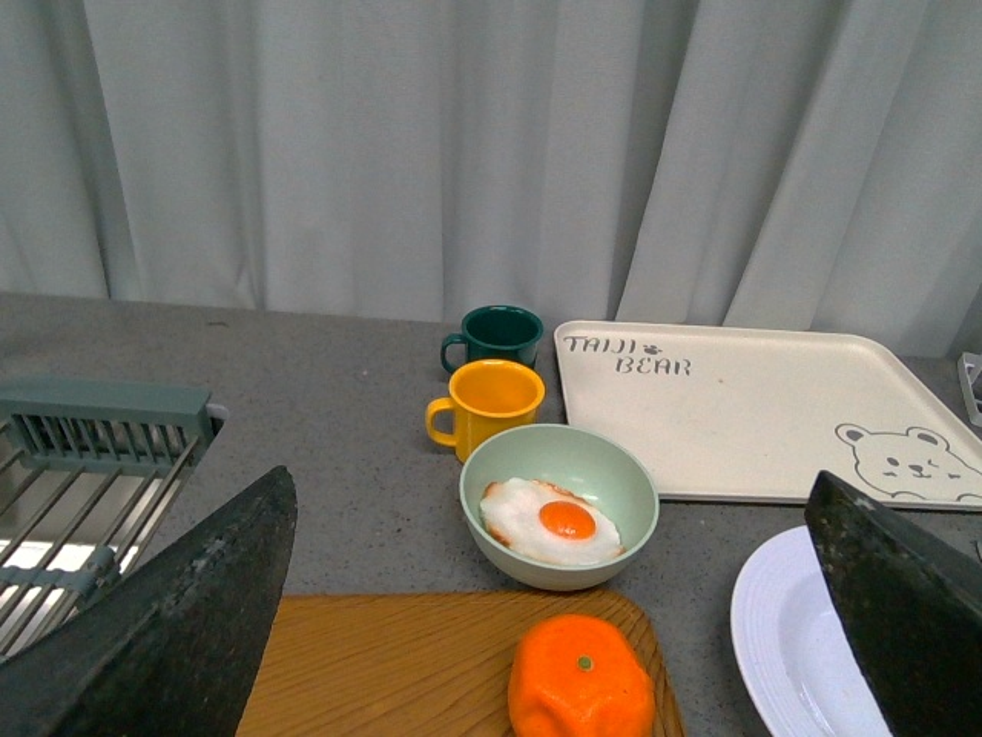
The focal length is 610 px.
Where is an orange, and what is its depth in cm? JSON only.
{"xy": [577, 684], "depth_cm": 28.7}
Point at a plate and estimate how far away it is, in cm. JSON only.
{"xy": [792, 651], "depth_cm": 36.2}
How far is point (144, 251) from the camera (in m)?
0.678
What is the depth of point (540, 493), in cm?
45.4
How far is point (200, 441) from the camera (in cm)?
57.0
